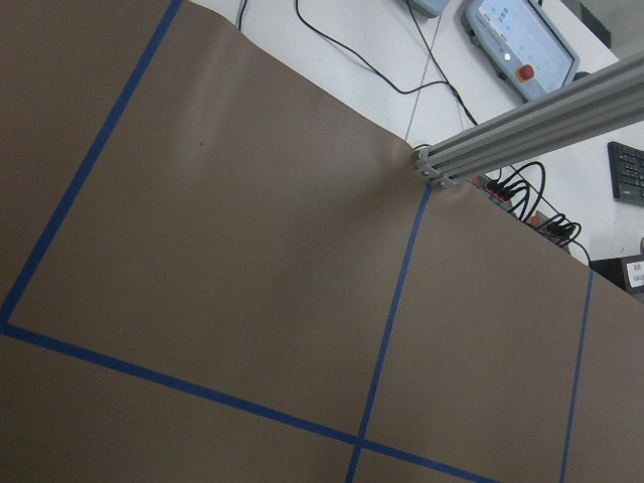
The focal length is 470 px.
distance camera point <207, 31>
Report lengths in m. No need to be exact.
0.54 metres.
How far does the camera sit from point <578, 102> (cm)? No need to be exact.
The depth is 46 centimetres.
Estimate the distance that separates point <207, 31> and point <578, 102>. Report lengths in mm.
409 millimetres
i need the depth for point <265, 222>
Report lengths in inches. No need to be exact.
21 inches or so.
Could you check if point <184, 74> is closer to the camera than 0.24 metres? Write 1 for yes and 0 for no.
0
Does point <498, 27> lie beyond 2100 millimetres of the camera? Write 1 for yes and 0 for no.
0
